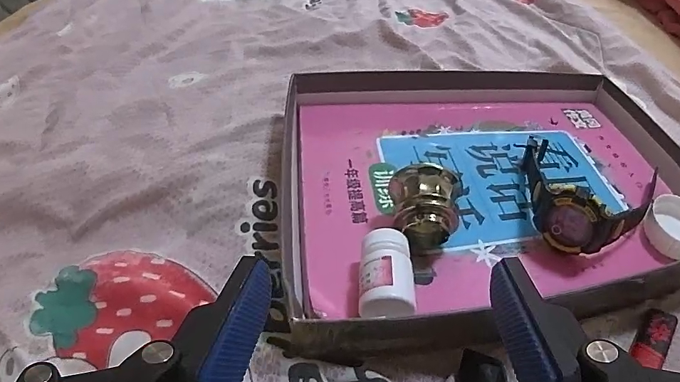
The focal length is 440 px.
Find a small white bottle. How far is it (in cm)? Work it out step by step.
Location: (386, 277)
Edges: (358, 273), (413, 273)
Span in pixels = 413 - 358 = 55 px
Physical span: about 2.6 cm
Depth = focal length * physical span / span in pixels = 440 * 2.6 / 55 = 20.8 cm
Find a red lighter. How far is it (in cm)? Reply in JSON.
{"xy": [652, 336], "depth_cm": 20.6}
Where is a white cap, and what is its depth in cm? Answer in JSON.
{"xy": [677, 225], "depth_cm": 26.1}
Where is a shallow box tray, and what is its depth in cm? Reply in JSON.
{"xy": [624, 180], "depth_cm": 31.4}
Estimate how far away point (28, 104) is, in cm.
31.0
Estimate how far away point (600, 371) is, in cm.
6.8
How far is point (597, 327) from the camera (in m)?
0.21
